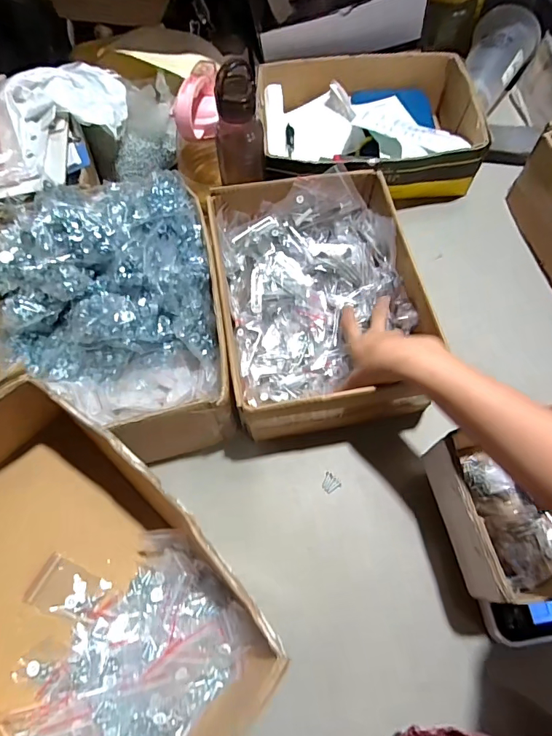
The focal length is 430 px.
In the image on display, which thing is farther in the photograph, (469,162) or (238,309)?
(469,162)

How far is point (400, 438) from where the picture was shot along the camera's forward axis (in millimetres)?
573

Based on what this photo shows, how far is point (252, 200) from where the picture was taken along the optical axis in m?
0.613

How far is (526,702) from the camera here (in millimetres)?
488

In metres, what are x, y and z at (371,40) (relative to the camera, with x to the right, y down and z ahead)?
(0.163, -0.560, 0.743)

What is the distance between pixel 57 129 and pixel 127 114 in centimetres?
11.9

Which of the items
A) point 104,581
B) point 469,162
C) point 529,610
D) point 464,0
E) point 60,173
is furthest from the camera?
point 464,0

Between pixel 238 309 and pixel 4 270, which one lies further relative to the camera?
pixel 238 309

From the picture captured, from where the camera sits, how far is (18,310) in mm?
522

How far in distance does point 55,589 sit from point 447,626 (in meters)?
0.411

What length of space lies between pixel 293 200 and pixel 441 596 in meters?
0.543

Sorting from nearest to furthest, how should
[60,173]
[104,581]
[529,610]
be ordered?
[104,581] < [529,610] < [60,173]

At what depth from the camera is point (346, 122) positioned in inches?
29.18

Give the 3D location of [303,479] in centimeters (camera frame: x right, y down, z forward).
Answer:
(3.5, 14.3, 56.0)

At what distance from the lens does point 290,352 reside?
60.0 centimetres

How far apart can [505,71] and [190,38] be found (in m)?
0.554

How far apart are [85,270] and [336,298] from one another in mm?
335

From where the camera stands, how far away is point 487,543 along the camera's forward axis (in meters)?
0.410

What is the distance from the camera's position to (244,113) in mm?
540

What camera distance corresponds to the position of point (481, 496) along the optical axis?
1.671ft

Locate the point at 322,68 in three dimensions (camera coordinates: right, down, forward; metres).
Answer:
(0.081, -0.515, 0.746)

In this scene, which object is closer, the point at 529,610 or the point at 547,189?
the point at 529,610

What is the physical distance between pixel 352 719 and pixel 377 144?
0.788m
